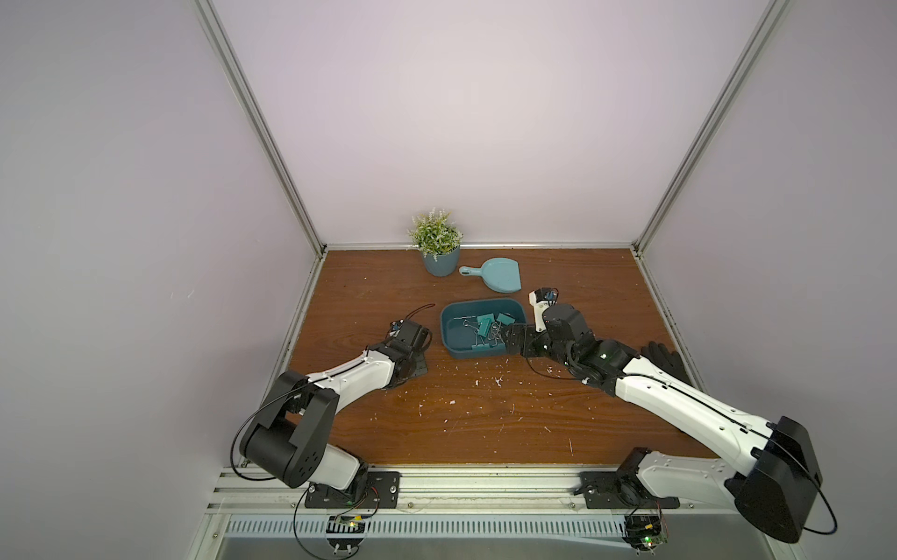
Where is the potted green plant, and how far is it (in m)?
(434, 233), 1.029 m
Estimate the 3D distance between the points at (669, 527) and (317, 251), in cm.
126.4
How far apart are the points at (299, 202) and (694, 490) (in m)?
1.199
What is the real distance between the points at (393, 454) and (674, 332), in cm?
90.4
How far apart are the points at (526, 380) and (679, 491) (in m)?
0.405
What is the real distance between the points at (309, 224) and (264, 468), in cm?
88.7
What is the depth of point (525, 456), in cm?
79.9
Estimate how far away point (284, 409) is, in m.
0.492
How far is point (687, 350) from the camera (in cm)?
101.7
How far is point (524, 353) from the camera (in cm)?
70.0
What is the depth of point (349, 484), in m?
0.637
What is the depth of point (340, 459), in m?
0.592
